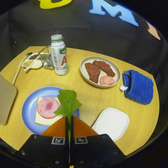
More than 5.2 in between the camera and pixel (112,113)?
Yes

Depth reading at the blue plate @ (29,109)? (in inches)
Approximately 7.9 in

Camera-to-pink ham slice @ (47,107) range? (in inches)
Approximately 8.1 in

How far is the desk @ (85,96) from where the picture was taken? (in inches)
Approximately 11.2 in

